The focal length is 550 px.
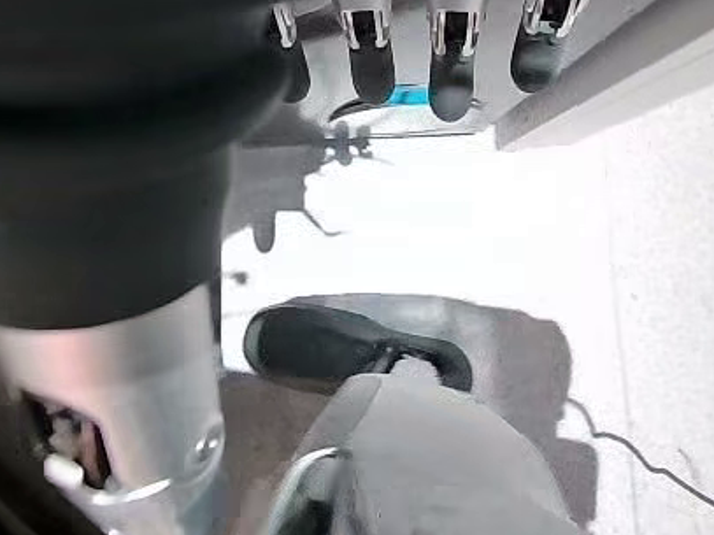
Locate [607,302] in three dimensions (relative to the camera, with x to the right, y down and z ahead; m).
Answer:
(0.227, 0.031, 0.494)

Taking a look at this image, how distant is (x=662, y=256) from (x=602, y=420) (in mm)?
157

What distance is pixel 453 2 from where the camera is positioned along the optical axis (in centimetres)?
14.1

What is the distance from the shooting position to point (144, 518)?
0.095 metres

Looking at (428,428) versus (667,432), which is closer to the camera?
(428,428)

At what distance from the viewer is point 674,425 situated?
19.48 inches

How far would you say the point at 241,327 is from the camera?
0.483 meters

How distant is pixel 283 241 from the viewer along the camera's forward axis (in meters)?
0.485

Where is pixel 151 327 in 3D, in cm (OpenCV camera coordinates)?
(-2.7, 0.8, 7.4)

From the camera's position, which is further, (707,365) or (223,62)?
(707,365)

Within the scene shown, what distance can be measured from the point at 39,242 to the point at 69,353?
17 mm

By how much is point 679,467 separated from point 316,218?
39.2 cm

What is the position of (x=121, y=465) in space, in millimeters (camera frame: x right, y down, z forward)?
(-35, 30, 88)

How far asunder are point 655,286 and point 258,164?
0.374 meters

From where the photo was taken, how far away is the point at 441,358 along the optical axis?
0.469m

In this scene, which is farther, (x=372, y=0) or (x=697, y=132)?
(x=697, y=132)

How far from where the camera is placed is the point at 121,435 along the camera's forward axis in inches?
3.30

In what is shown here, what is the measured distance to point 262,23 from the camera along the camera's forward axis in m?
0.062

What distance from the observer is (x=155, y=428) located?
85 millimetres

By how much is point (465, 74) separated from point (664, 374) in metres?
0.437

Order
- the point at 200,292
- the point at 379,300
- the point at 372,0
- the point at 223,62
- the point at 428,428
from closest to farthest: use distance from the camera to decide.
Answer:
1. the point at 223,62
2. the point at 200,292
3. the point at 372,0
4. the point at 428,428
5. the point at 379,300

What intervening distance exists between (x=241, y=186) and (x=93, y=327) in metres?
0.427

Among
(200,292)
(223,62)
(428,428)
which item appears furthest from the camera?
(428,428)
